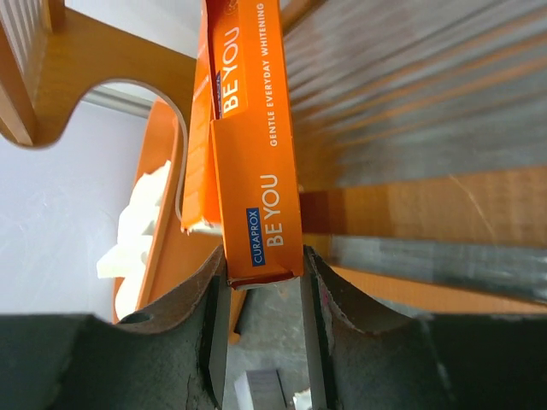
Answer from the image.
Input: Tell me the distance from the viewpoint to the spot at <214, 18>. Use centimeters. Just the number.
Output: 14.0
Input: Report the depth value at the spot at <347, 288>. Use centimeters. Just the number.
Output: 9.4
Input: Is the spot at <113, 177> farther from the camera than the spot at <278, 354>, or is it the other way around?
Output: spot at <113, 177>
